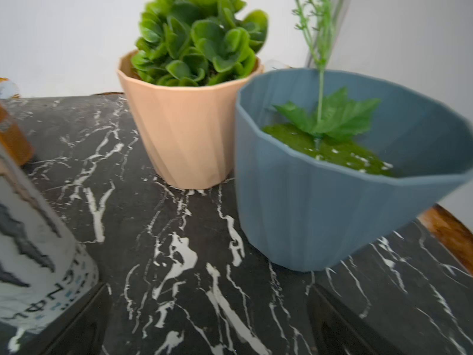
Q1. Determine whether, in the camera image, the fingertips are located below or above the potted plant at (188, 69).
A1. Below.

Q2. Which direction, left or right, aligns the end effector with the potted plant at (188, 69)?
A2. Left.

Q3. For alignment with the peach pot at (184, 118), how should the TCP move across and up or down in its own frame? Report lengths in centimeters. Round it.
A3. Left by 2 centimeters, up by 6 centimeters.

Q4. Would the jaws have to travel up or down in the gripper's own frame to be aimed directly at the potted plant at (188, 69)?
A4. Up.

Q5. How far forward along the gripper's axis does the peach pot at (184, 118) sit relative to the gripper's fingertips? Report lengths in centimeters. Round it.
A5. Approximately 10 centimeters.

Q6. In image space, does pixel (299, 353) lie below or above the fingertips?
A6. Below.

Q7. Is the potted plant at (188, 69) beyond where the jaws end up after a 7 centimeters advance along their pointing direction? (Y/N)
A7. Y.

